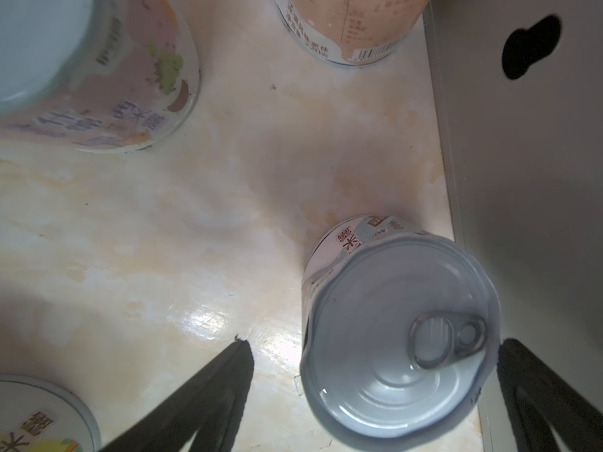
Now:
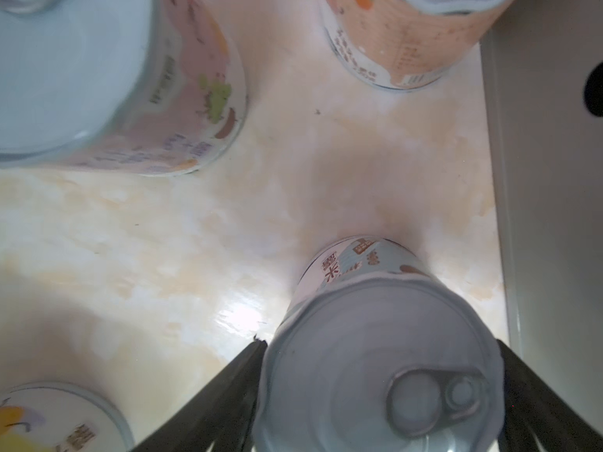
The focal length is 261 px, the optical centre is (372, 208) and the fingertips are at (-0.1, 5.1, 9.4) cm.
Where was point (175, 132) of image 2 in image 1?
[125, 99]
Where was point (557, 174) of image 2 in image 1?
[487, 133]
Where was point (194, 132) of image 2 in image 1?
[146, 101]
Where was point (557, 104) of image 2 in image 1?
[484, 71]
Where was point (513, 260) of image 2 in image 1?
[461, 220]
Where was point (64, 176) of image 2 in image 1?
out of view
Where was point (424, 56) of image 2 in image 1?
[369, 29]
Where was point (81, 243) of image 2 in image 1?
[23, 225]
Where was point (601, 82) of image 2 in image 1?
[513, 50]
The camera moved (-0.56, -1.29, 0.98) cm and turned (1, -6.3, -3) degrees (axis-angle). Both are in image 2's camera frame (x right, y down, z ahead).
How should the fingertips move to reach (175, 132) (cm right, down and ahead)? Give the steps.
In image 1: (125, 99)
Lens distortion: small
With the camera's turn undone = (125, 99) rotated by (-1, 6.3, 3) degrees = (181, 103)
Disparity in y = 103 − 132 = -29 px
Pixels from centre = 103 − 208 = -105 px
Depth = (focal length × move down − pixels from centre × move ahead) / disparity = (261 × (-1.29) − (-105) × 0.98) / (-29) = (-336.69 − (-102.9)) / (-29) = -233.79 / (-29) = 8.1 cm
Right of the camera ≈ -6.1 cm
Down from the camera ≈ -2.2 cm
Offset = (right, down, depth) − fingertips = (-6.1, -2.2, 8.1) − (-0.1, 5.1, 9.4) = (-6.0, -7.3, -1.3) cm
Is that point where the fingertips would close? no
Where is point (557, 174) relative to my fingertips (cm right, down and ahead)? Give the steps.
In image 1: (487, 133)
Lens distortion: small, but non-square pixels can throw off triangulation
Estimated depth ≈ 9.7 cm
Right of the camera = (x − centre x) × depth / focal length = (557 − 372) × 9.7 / 261 = 6.9 cm
Down from the camera = (y − centre y) × depth / focal length = (174 − 208) × 9.7 / 261 = -1.3 cm
Offset = (right, down, depth) − fingertips = (6.9, -1.3, 9.7) − (-0.1, 5.1, 9.4) = (7.0, -6.4, 0.3) cm
Is that point where the fingertips would close? no
